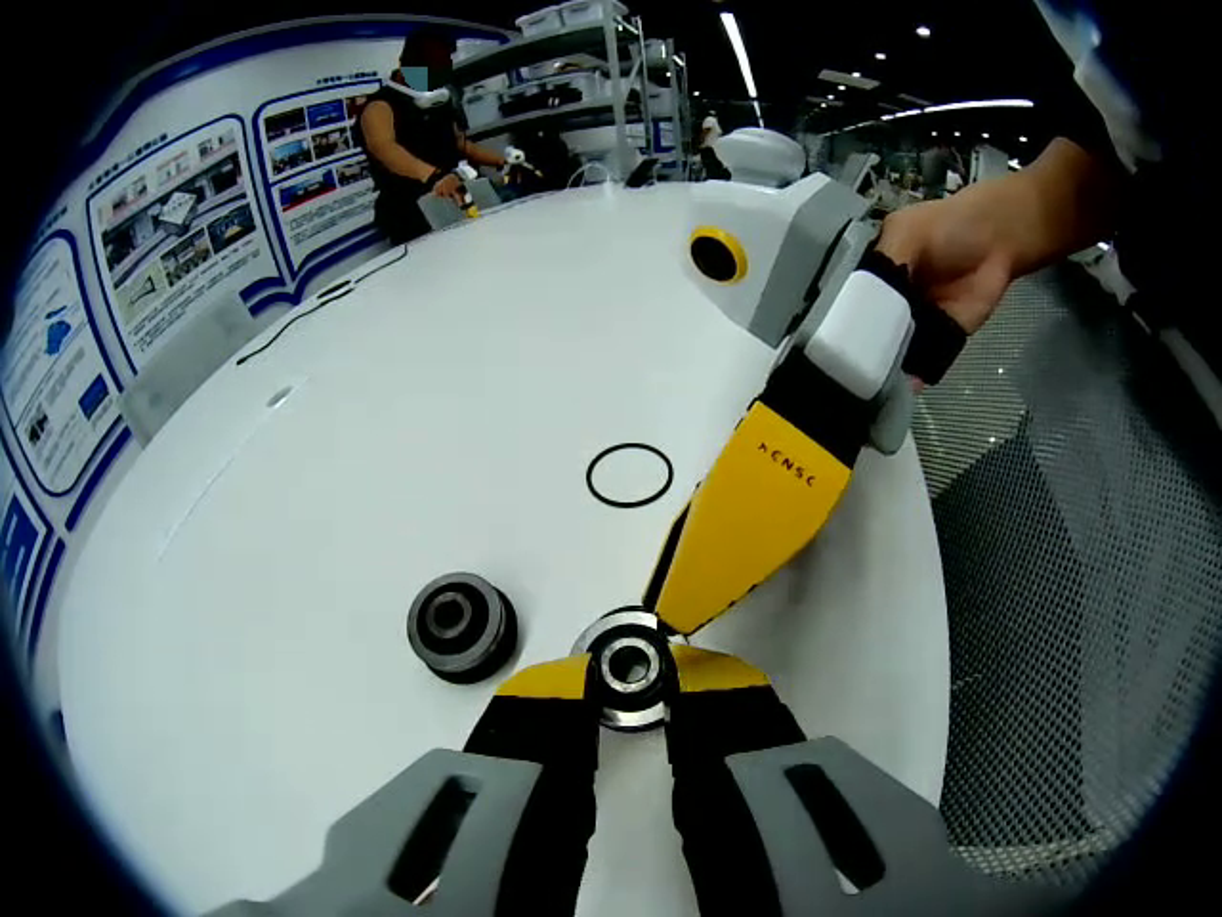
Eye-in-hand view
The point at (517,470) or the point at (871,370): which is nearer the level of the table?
The point at (517,470).

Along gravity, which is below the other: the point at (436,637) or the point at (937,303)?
The point at (436,637).

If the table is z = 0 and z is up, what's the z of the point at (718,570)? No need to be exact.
6 cm.

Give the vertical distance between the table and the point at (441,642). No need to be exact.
2 cm.

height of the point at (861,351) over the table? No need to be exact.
11 cm.

